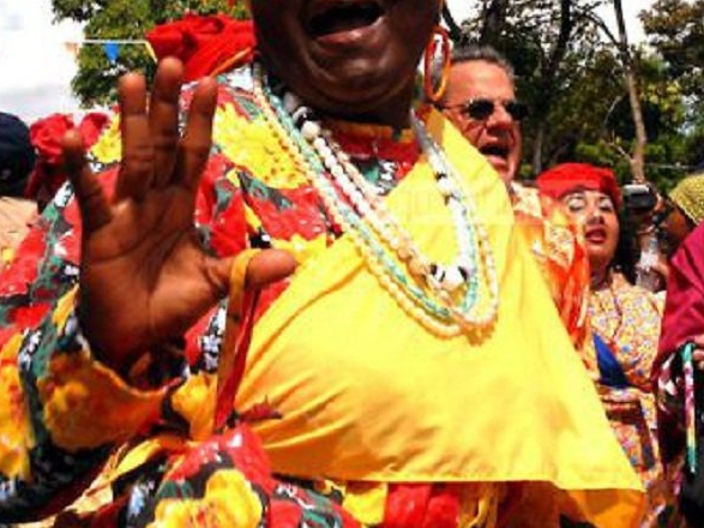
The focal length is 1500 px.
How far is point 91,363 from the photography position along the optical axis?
1516mm

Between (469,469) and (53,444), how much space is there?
1.67ft

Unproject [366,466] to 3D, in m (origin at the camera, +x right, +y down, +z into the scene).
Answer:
(0.02, 0.24, 1.76)

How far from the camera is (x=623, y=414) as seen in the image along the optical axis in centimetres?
514

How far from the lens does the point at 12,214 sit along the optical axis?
5136 mm

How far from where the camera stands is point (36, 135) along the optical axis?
2.61 metres

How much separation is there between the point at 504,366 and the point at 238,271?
48 cm

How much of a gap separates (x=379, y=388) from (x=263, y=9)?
594 millimetres

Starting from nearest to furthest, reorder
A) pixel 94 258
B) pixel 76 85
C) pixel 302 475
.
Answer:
pixel 94 258, pixel 302 475, pixel 76 85

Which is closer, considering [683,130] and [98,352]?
[98,352]

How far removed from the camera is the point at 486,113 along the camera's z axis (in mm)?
4468

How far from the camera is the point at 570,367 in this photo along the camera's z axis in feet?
6.71

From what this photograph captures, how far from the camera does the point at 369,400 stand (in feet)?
5.75

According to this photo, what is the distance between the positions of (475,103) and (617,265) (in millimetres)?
2219

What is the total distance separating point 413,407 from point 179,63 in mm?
520

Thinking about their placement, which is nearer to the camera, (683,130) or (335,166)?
(335,166)

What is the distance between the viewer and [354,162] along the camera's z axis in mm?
2081

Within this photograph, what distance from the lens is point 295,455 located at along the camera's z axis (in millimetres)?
1751

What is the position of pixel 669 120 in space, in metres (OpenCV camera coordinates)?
(5.99, -2.70, 27.81)

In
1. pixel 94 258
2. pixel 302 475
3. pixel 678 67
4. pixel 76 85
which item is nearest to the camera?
pixel 94 258

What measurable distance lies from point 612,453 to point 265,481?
59 cm

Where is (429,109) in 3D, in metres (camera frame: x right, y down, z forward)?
(0.12, -0.24, 2.32)

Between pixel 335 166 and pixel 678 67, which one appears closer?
pixel 335 166
